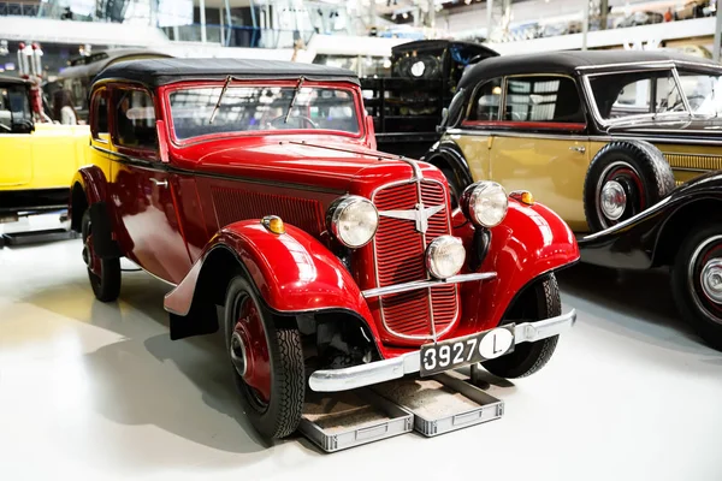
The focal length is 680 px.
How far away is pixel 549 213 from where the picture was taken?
3.37 metres

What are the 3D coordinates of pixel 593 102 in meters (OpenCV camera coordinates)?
(1.77, -1.04, 5.14)

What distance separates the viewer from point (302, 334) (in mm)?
3332

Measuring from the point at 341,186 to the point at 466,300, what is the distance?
84cm

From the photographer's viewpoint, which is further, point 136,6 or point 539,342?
point 136,6

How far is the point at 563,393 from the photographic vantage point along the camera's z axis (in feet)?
11.1

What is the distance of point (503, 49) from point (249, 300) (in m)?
18.2

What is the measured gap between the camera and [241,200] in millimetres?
3518

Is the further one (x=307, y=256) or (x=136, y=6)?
(x=136, y=6)

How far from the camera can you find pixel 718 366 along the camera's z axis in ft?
12.1

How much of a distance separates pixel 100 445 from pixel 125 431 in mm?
150

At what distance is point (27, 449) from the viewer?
2.89m

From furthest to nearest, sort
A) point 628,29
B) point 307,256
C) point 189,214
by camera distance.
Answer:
point 628,29 → point 189,214 → point 307,256

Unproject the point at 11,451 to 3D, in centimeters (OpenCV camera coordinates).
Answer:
(-148, 89, 287)

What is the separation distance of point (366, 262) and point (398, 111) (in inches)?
257

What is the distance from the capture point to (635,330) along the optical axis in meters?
4.30

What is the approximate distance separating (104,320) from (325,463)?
2.50 metres

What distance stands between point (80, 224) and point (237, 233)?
2999 mm

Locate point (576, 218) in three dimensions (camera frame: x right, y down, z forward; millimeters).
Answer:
(1676, -173, 5258)

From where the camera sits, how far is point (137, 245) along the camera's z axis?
4547mm

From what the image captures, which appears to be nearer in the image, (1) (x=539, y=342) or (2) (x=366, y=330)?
(2) (x=366, y=330)

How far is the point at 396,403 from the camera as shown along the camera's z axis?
314 cm

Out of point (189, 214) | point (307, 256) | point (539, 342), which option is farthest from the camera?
point (189, 214)
